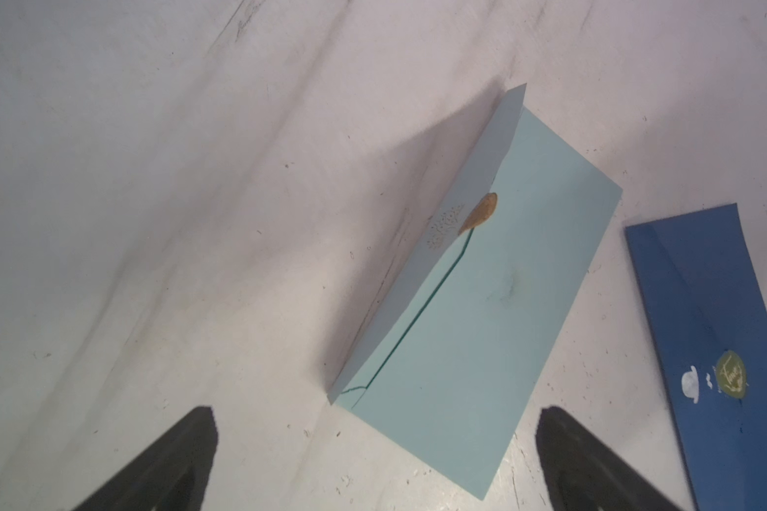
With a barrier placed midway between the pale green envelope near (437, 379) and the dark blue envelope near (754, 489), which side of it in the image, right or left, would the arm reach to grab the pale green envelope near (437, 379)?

Left.

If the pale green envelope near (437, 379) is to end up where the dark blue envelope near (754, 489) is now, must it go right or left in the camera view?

Right.

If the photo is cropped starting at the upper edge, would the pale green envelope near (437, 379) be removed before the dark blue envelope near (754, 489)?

Yes.

